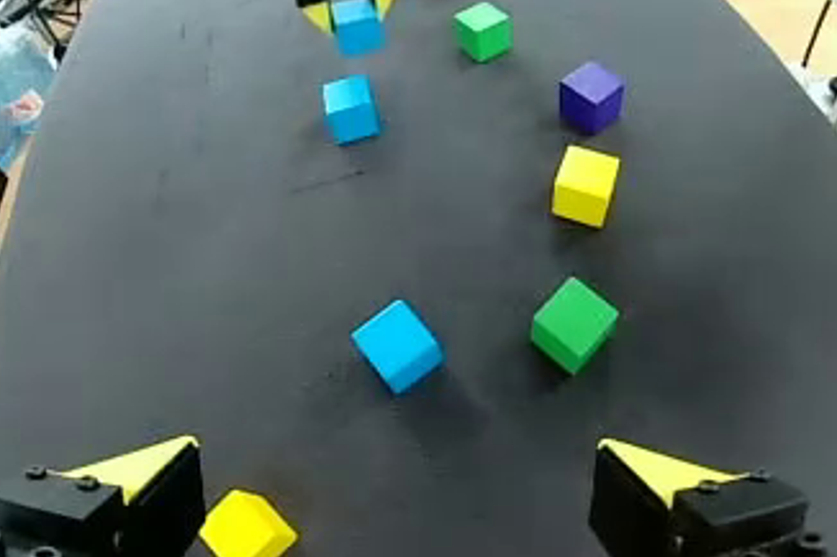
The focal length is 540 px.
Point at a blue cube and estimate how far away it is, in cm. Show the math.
Position in the image: (401, 347)
Edge pixels: (376, 317), (422, 376)
Size in the image = √((422 - 376)² + (376 - 317)²) = 75 px
Actual size ≈ 3.6 cm
Depth = focal length · actual size / size in the image = 540 · 3.6 / 75 = 25.9 cm
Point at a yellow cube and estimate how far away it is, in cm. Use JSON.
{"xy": [584, 188], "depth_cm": 27.7}
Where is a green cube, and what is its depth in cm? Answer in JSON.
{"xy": [571, 327], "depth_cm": 24.2}
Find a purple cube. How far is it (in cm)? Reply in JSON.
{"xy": [589, 96], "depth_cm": 30.8}
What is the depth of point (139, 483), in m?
0.082
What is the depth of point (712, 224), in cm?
28.1
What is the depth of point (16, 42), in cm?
160.9
